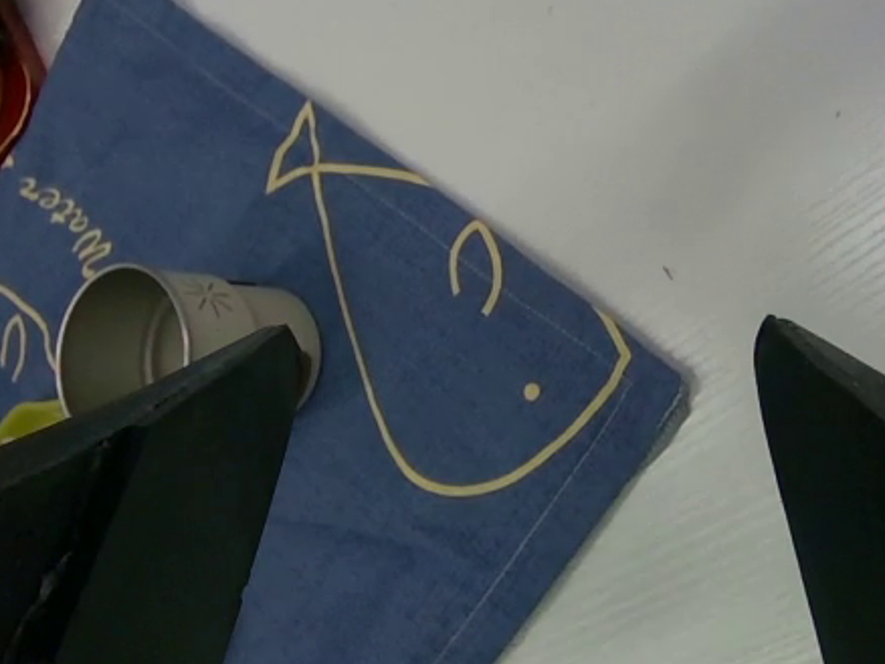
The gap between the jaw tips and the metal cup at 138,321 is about 26.8 cm.
